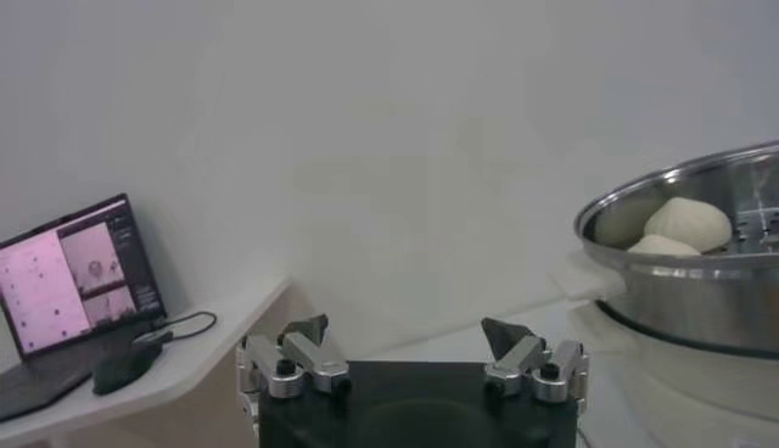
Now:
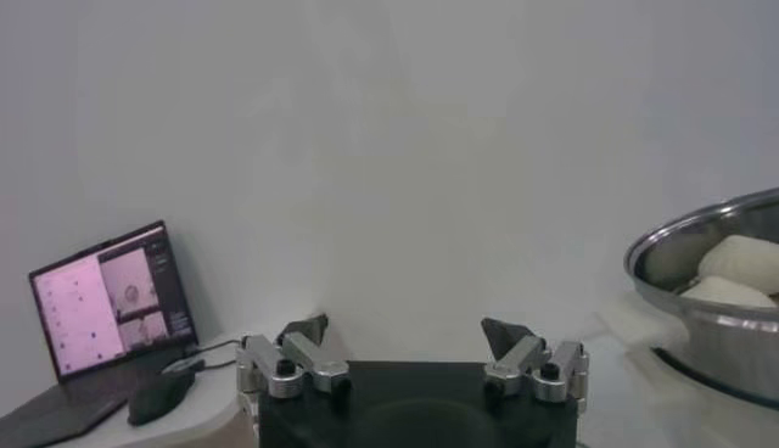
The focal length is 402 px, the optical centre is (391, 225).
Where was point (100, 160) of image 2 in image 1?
[54, 131]
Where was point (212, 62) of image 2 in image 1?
[170, 28]
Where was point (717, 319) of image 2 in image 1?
[652, 271]
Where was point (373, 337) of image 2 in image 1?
[342, 307]
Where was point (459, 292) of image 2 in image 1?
[426, 261]
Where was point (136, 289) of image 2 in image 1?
[100, 264]
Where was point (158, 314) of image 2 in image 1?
[124, 289]
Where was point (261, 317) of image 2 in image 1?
[230, 290]
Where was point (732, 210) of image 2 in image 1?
[674, 175]
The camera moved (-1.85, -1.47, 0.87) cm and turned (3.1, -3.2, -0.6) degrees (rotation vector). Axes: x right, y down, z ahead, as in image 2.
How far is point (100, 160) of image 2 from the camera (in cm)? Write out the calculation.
In image 1: (54, 131)
Lens distortion: small
Without the rotation = (54, 131) rotated by (-3.1, 3.2, 0.6) degrees = (95, 154)
Disparity in y = 154 - 160 = -6 px, too small to triangulate
Depth by eye ~ 80.6 cm
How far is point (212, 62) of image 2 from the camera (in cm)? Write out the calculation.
In image 1: (170, 28)
Lens distortion: small
Without the rotation = (170, 28) rotated by (-3.1, 3.2, 0.6) degrees = (205, 57)
Disparity in x = 205 - 212 = -7 px, too small to triangulate
Depth by eye ~ 73.2 cm
